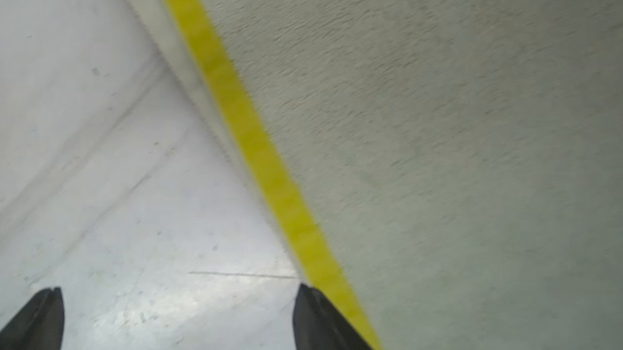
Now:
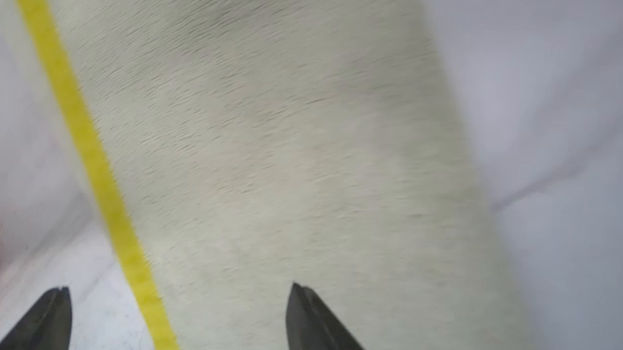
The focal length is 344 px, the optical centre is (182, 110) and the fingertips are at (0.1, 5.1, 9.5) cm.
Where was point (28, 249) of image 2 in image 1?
[4, 201]
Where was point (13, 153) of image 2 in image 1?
[2, 89]
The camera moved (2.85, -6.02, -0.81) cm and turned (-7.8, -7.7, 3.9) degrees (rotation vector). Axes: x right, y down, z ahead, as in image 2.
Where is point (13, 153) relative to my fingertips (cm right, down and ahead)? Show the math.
In image 1: (2, 89)
Lens distortion: small
With the camera's turn undone = (2, 89) rotated by (7.8, 7.7, -3.9) degrees = (53, 54)
Disparity in y = 54 - 153 = -99 px
Pixels from centre = 54 - 110 = -56 px
Depth = (focal length * move down - pixels from centre * move ahead) / disparity = (344 * (-6.02) - (-56) * (-0.81)) / (-99) = (-2070.88 - 45.36) / (-99) = -2116.24 / (-99) = 21.4 cm
Right of the camera ≈ -10.6 cm
Down from the camera ≈ 2.5 cm
Offset = (right, down, depth) - fingertips = (-10.6, 2.5, 21.4) - (0.1, 5.1, 9.5) = (-10.7, -2.6, 11.9) cm
Between the fingers? no
